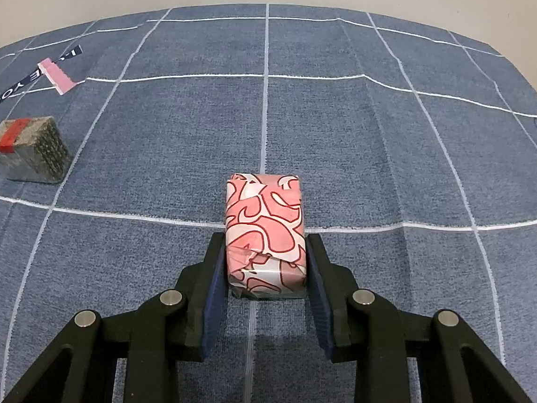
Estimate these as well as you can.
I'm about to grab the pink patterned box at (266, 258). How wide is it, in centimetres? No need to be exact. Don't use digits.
Three centimetres.
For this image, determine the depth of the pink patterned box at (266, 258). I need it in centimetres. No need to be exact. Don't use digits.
Ten centimetres.
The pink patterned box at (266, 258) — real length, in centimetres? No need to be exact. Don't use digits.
Five centimetres.
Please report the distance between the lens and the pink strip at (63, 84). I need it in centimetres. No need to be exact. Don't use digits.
Twenty-two centimetres.
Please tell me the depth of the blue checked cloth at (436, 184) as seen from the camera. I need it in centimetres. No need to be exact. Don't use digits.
Fifteen centimetres.
